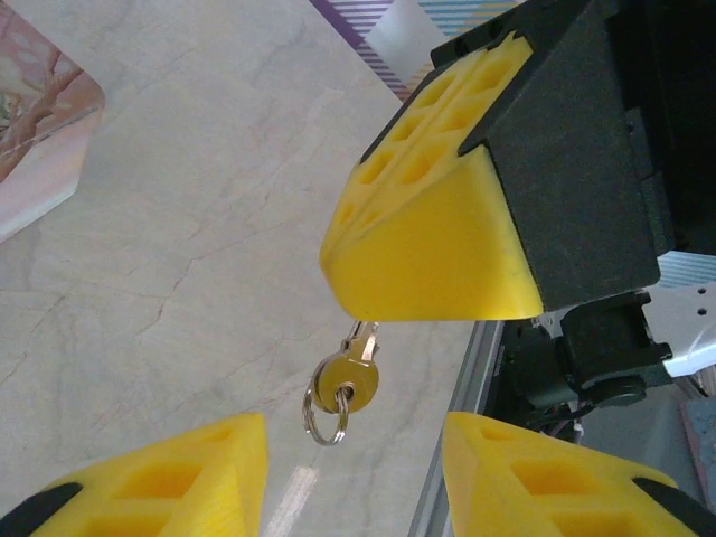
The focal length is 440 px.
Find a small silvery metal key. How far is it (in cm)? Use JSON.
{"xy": [344, 380], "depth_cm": 9.7}
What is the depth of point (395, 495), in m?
0.325
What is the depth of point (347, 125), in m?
0.491
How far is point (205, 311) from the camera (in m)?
0.298
